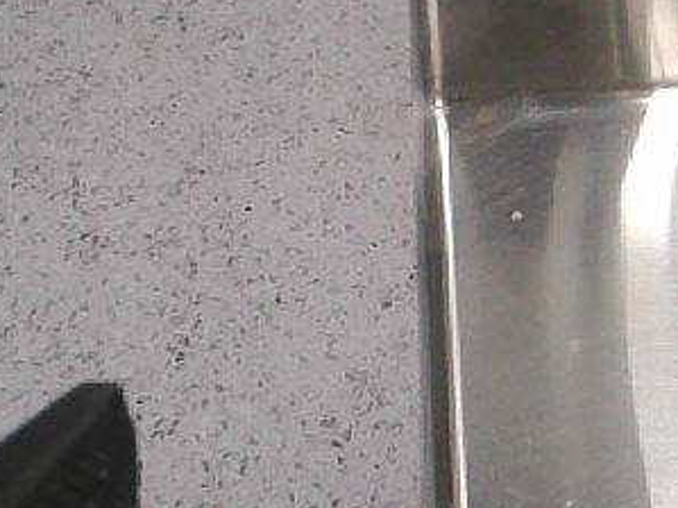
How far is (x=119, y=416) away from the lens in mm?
117

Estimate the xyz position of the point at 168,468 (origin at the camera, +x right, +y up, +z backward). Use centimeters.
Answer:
(-4.0, -5.1, -27.8)

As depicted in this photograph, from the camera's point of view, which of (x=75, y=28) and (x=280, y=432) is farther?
(x=75, y=28)

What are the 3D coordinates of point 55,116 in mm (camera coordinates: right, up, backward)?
(-82, 40, -331)

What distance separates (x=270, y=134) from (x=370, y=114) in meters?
0.03

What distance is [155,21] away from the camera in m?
0.35

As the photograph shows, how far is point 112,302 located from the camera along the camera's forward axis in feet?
0.99

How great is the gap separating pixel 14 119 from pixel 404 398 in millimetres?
142

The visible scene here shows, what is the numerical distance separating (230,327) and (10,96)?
4.04 inches

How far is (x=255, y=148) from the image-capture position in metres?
0.32

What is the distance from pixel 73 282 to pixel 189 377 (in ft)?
0.14

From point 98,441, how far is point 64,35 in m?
0.26

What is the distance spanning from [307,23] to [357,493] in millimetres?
147

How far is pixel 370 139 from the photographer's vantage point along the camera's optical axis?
12.66 inches

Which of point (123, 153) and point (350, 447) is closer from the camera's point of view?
point (350, 447)

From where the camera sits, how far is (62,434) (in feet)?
0.35

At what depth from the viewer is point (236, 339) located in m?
0.29

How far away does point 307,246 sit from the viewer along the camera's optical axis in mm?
305

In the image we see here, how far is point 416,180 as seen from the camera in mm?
316

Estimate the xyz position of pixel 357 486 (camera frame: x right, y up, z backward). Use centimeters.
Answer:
(0.5, -5.5, -27.3)

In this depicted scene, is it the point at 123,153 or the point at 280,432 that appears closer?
the point at 280,432
